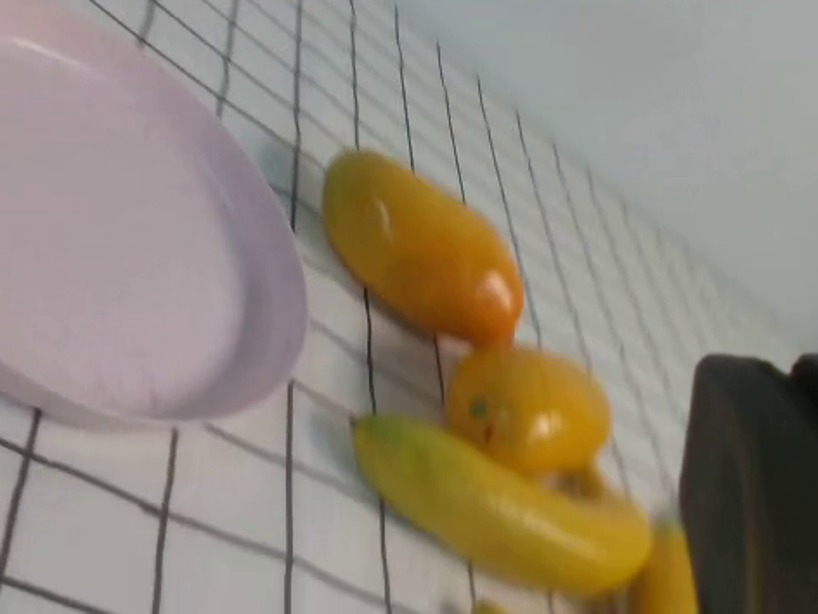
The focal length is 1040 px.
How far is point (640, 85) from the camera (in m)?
0.851
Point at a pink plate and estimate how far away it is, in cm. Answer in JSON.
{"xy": [56, 217], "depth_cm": 36.6}
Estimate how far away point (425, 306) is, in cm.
47.7
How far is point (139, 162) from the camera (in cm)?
41.9
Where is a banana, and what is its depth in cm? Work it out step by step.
Location: (496, 510)
Endpoints: (472, 561), (508, 471)
Size in the image = √((508 - 472)² + (561 - 471)²) = 97 px
Real size ≈ 3.7 cm
Distance from the camera = focal length · real size / size in the image = 1040 · 3.7 / 97 = 39.7 cm
